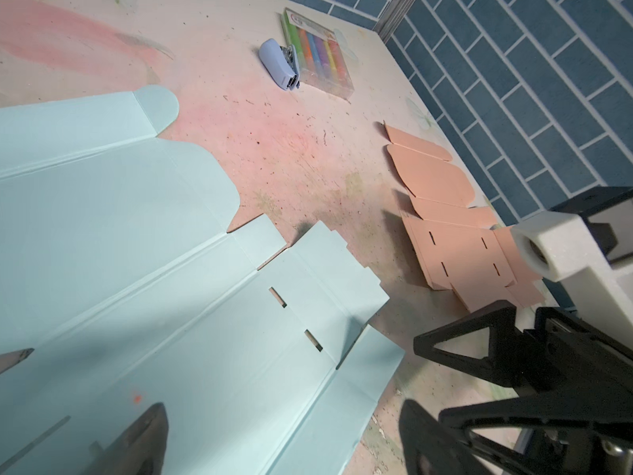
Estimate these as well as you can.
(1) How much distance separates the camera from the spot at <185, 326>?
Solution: 175 millimeters.
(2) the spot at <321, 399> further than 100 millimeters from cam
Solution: Yes.
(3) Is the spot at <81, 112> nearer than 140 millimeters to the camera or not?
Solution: No.
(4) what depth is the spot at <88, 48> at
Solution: 237 millimeters.
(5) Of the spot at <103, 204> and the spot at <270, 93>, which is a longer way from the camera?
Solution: The spot at <270, 93>.
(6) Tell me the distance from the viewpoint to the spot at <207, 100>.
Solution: 290 millimeters.
